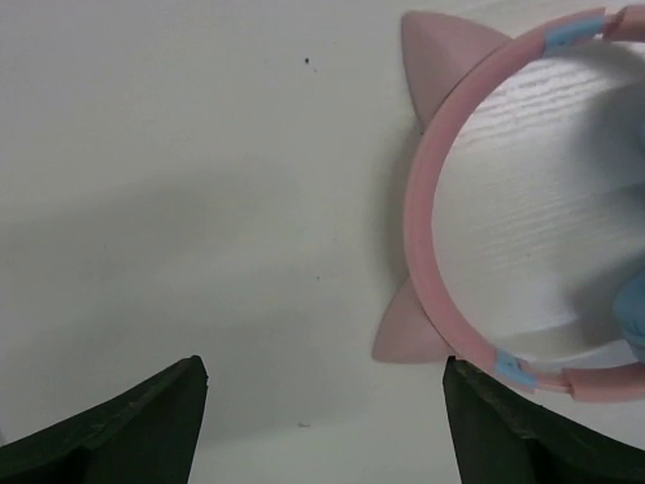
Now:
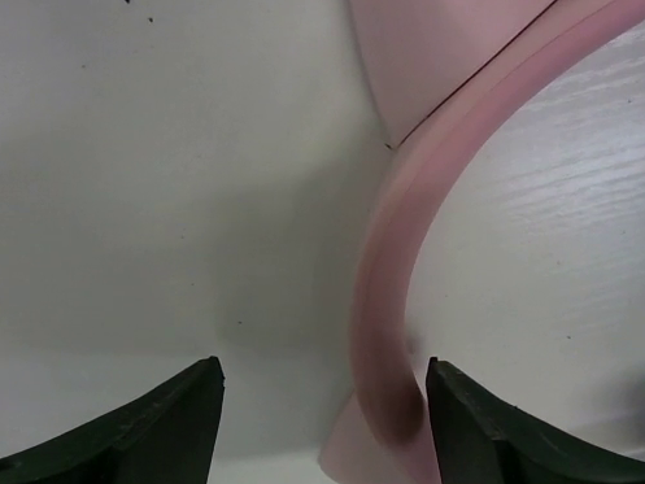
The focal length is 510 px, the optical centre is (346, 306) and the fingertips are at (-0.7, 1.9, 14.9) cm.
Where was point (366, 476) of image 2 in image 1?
[410, 357]
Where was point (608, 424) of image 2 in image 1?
[561, 329]
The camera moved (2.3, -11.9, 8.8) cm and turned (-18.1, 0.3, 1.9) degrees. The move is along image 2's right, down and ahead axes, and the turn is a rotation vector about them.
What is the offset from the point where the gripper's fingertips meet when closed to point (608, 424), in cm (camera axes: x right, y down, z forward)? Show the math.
Same point in image 1: (561, 329)
Lens distortion: small
Corrected for the turn = (561, 329) rotated by (18.1, -0.3, -1.9) degrees = (564, 157)
Parallax in y = 157 - 424 = -267 px
Pixels from centre = 157 - 306 = -149 px
Depth = (focal length × move down - pixels from centre × move ahead) / parallax = (510 × (-11.9) - (-149) × 8.8) / (-267) = (-6069 - (-1311.2)) / (-267) = -4757.8 / (-267) = 17.8 cm
Right of the camera = (x - centre x) × depth / focal length = (608 - 346) × 17.8 / 510 = 9.1 cm
Down from the camera = (y - centre y) × depth / focal length = (424 - 306) × 17.8 / 510 = 4.1 cm
From the fingertips = (right, down, depth) - fingertips = (9.1, 4.1, 17.8) - (-0.7, 1.9, 14.9) = (9.8, 2.2, 2.9) cm
Would the fingertips close on that exact spot? no
